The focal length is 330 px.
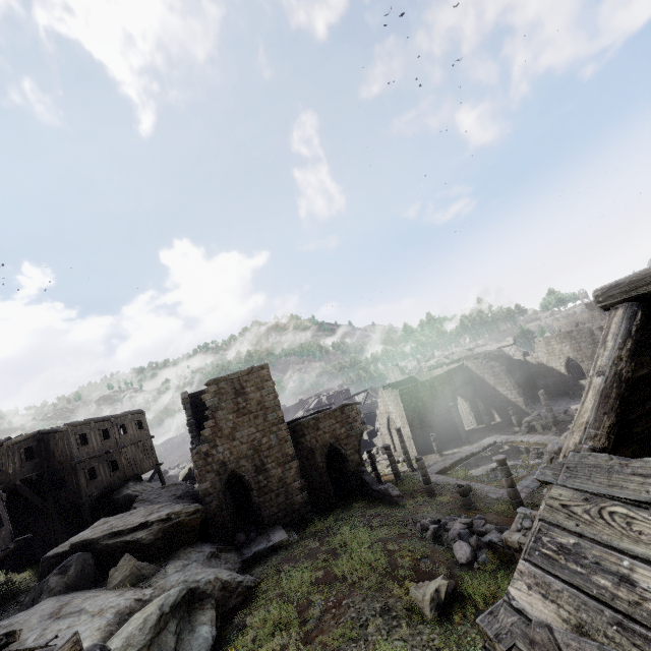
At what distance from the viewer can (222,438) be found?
20297mm

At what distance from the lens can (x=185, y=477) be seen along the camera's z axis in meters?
35.2

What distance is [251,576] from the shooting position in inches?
616

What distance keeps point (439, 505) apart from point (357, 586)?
9367 mm

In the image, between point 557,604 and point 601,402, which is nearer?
point 557,604

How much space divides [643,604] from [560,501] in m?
1.09

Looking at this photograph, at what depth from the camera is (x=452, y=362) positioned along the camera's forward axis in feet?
163

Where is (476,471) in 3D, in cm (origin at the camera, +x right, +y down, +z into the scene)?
(1175, 1135, 2531)

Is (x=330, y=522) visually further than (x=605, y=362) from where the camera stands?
Yes

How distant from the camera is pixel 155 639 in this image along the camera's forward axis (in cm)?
1014

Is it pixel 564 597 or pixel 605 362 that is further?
pixel 605 362

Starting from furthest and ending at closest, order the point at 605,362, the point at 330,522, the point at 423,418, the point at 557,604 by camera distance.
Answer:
the point at 423,418, the point at 330,522, the point at 605,362, the point at 557,604

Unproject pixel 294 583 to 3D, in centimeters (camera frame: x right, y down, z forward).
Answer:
(-124, 1029, 1299)

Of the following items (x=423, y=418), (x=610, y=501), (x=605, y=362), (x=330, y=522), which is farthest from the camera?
(x=423, y=418)

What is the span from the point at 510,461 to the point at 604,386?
82.9 ft

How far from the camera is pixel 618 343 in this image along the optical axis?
4648mm

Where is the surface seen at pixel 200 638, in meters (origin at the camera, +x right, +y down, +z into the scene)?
(-4.13, 10.37, 10.79)

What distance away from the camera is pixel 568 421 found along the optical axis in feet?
87.8

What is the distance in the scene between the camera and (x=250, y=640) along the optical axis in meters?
10.2

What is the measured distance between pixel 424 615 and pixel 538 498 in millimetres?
11691

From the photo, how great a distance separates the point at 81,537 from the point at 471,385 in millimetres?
36223

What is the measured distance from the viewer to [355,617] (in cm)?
1014

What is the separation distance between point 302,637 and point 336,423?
569 inches
